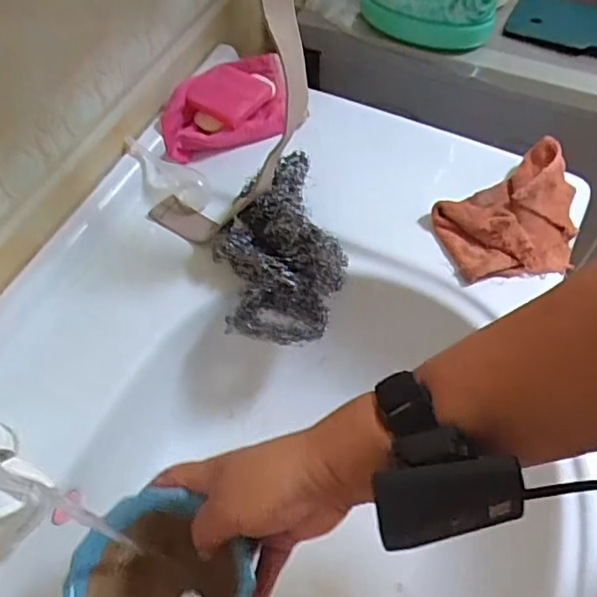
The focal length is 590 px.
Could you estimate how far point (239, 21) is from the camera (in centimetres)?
61.8

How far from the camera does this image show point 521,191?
1.682ft

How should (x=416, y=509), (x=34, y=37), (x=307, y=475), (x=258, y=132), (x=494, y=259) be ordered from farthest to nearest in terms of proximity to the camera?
(x=258, y=132) → (x=494, y=259) → (x=34, y=37) → (x=307, y=475) → (x=416, y=509)

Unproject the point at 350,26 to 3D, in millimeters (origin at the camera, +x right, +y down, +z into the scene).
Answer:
(56, -293, 640)

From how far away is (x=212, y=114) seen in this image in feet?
1.849

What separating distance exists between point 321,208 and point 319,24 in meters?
0.198

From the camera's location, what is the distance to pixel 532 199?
1.656ft

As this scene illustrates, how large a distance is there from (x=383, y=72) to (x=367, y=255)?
0.864ft

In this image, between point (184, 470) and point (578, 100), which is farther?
point (578, 100)

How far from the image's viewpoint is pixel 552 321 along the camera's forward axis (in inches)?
11.42

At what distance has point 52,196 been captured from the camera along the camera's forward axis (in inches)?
19.26

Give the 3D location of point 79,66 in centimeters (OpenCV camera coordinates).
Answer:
(-17.3, -18.3, 46.9)

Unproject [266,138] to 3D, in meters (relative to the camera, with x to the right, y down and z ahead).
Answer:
(-0.031, -0.152, 0.562)

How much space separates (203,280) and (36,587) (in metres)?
0.261

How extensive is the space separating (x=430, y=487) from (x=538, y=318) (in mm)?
100

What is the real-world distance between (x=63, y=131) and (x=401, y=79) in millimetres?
359

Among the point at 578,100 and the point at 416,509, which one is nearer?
the point at 416,509

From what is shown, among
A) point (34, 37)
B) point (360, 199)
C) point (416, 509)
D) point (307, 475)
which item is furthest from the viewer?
point (360, 199)

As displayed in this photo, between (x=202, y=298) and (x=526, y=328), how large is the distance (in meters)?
0.277

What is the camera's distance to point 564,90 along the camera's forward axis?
58.8 centimetres

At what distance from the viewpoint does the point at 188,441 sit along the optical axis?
534 mm

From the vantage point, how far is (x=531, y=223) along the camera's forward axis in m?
0.503

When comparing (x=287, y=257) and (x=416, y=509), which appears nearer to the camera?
(x=416, y=509)
